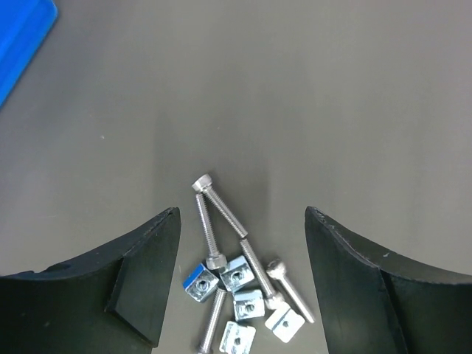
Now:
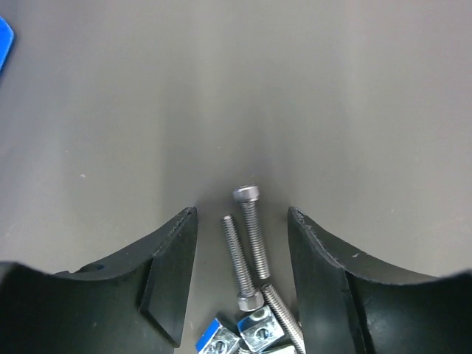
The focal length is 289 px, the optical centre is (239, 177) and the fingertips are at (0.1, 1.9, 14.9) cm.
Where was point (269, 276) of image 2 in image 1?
[246, 233]
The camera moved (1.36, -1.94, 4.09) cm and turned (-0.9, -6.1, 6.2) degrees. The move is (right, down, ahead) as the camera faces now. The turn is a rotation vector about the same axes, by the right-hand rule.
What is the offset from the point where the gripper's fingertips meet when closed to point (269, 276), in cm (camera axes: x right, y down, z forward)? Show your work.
Same point in image 1: (246, 233)
Lens distortion: small
With the camera's turn undone = (246, 233) rotated by (0.9, 6.1, -6.2) degrees = (283, 226)
Shift in y = 226 - 276 = -50 px
Pixels from centre = 226 - 177 = 49 px
Depth = (focal length * move down - pixels from centre * move ahead) / shift = (289 * (-1.94) - 49 * 4.09) / (-50) = (-560.66 - 200.41) / (-50) = -761.07 / (-50) = 15.2 cm
Right of the camera = (x - centre x) * depth / focal length = (269 - 239) * 15.2 / 289 = 1.6 cm
Down from the camera = (y - centre y) * depth / focal length = (276 - 177) * 15.2 / 289 = 5.2 cm
From the fingertips = (right, down, depth) - fingertips = (1.6, 5.2, 15.2) - (0.1, 1.9, 14.9) = (1.5, 3.3, 0.3) cm
Between the fingers? no
